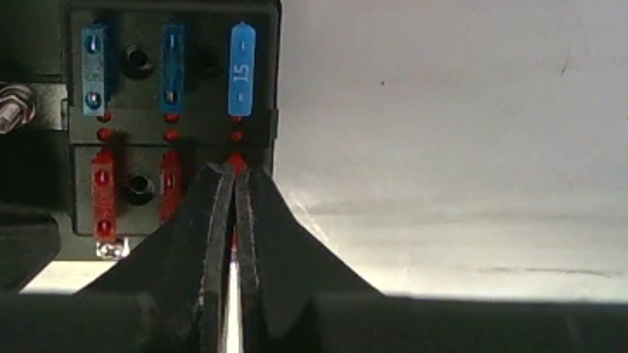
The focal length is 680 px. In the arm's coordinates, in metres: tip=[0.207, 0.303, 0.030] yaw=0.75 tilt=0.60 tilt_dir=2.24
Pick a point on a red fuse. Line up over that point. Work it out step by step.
Red fuse: pixel (104, 170)
Where the gripper would land: (218, 141)
Offset right in the picture ≈ -0.025 m
Offset up in the picture ≈ -0.001 m
Picture right, in the arm's axes = (cos(yaw), sin(yaw)) = (cos(0.75), sin(0.75)) = (0.732, 0.682)
Picture up, in the arm's axes = (-sin(yaw), cos(yaw)) = (-0.682, 0.732)
Move = offset right × picture right + offset up × picture up = -0.025 × (0.732, 0.682) + (-0.001) × (-0.682, 0.732) = (-0.018, -0.018) m
Target = tip + move = (0.207, 0.303) + (-0.018, -0.018) = (0.189, 0.285) m
Distance to move = √((-0.018)² + (-0.018)²) = 0.025 m
Already lined up (within 0.02 m)? 0.025 ≥ 0.02, so no
